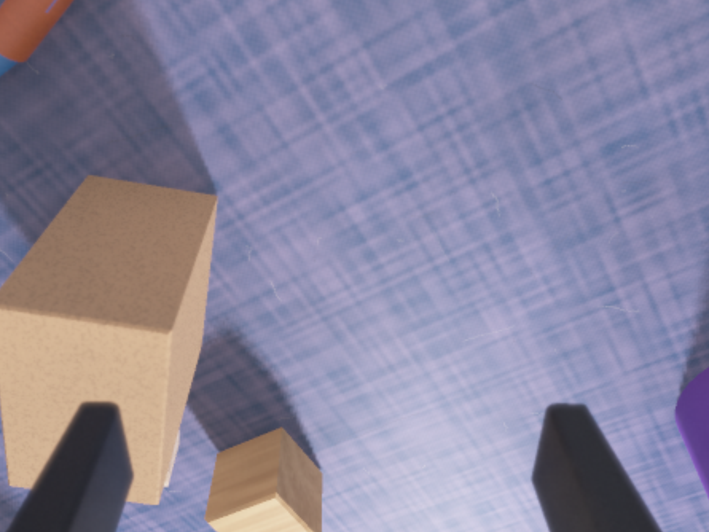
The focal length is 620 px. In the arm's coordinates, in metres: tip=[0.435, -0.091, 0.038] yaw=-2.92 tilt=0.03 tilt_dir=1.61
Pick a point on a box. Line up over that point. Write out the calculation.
Box: at (105, 324)
Going straight down, the gripper lands at: (331, 141)
Gap right in the picture ≈ -0.058 m
Gap up in the picture ≈ -0.019 m
Picture right, in the arm's axes = (cos(yaw), sin(yaw)) = (cos(-2.92), sin(-2.92)) = (-0.976, -0.220)
Picture up, in the arm's axes = (-sin(yaw), cos(yaw)) = (0.220, -0.976)
Move = gap right × picture right + gap up × picture up = -0.058 × (-0.976, -0.220) + (-0.019) × (0.220, -0.976) = (0.052, 0.031) m
Goal = tip + move = (0.435, -0.091) + (0.052, 0.031) = (0.487, -0.060) m
Distance to move = √(0.052² + 0.031²) = 0.061 m
Lined up before moving (within 0.02 m)? 0.061 ≥ 0.02, so no
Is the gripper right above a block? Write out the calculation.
Block: at (266, 497)
Going straight down, the gripper lands at: (331, 141)
Gap right in the picture ≈ -0.026 m
Gap up in the picture ≈ -0.143 m
Picture right, in the arm's axes = (cos(yaw), sin(yaw)) = (cos(-2.92), sin(-2.92)) = (-0.976, -0.220)
Picture up, in the arm's axes = (-sin(yaw), cos(yaw)) = (0.220, -0.976)
Move = gap right × picture right + gap up × picture up = -0.026 × (-0.976, -0.220) + (-0.143) × (0.220, -0.976) = (-0.006, 0.145) m
Goal = tip + move = (0.435, -0.091) + (-0.006, 0.145) = (0.429, 0.054) m
Distance to move = √((-0.006)² + 0.145²) = 0.145 m
Lined up (within 0.02 m)? 0.145 ≥ 0.02, so no
